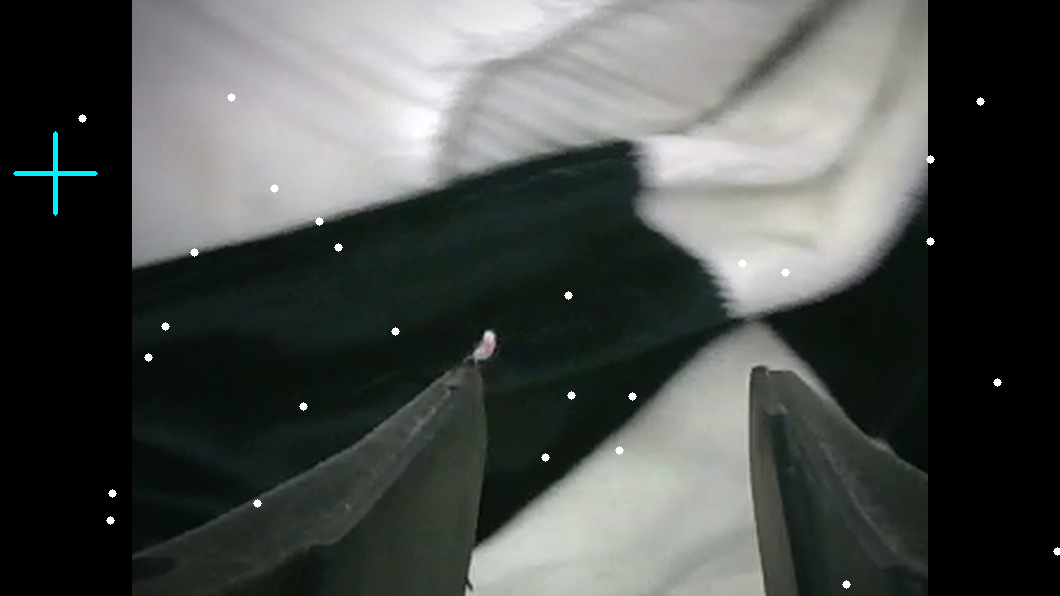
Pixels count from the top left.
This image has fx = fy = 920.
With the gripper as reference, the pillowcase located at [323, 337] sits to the left.
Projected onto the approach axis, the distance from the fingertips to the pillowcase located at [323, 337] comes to 3 cm.
